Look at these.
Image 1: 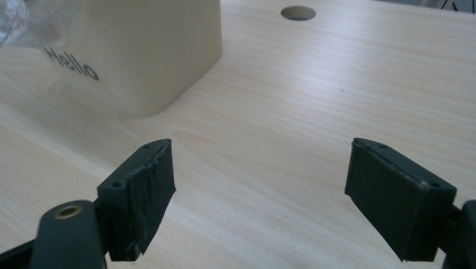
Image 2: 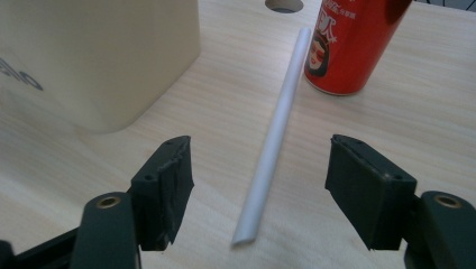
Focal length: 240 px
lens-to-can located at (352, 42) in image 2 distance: 172mm
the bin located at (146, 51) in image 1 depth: 187mm
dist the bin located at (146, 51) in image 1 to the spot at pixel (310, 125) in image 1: 147mm
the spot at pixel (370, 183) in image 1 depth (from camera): 84mm
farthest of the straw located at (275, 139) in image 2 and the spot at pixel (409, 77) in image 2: the spot at pixel (409, 77) in image 2
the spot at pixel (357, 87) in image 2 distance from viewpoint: 207mm
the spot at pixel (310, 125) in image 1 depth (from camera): 213mm
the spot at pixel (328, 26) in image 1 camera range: 321mm
